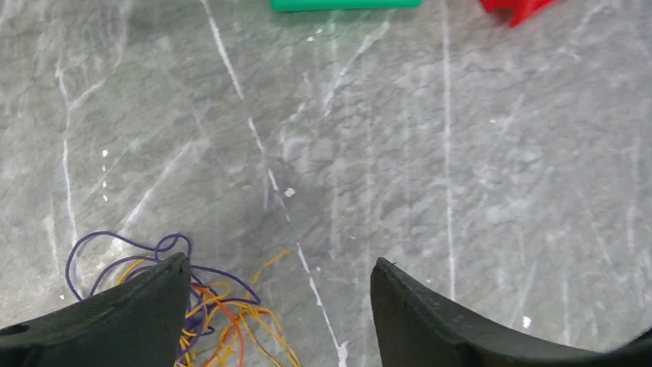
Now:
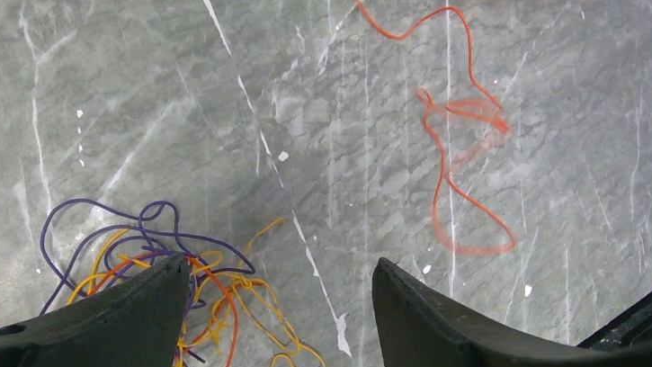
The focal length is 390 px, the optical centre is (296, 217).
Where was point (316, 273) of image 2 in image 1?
[319, 303]
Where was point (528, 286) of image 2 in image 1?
[527, 318]
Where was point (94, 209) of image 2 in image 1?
[115, 240]
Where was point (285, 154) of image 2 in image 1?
[291, 190]
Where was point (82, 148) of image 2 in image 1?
[105, 185]
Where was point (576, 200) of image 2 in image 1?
[573, 234]
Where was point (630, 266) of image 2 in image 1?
[631, 299]
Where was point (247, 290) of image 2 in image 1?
[253, 319]
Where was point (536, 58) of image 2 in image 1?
[532, 99]
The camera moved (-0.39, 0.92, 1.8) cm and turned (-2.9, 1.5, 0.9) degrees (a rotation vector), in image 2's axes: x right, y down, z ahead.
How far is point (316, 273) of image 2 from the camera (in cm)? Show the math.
Same point in image 1: (319, 303)
Lens distortion: small
Without the rotation = (319, 303) rotated by (2.9, -1.5, -0.9) degrees = (310, 282)
Parallax in y = 282 - 273 = 9 px, too small to triangulate
Depth ≈ 27.5 cm
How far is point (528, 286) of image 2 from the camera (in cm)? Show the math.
Same point in image 1: (527, 318)
Lens distortion: small
Without the rotation = (527, 318) rotated by (2.9, -1.5, -0.9) degrees = (512, 292)
Parallax in x = 512 - 528 = -16 px
Pixels from centre = 512 - 296 = 216 px
Depth = (focal length * move right - pixels from centre * move ahead) / parallax = (390 * (-0.39) - 216 * 1.8) / (-16) = (-152.1 - 388.8) / (-16) = -540.9 / (-16) = 33.8 cm
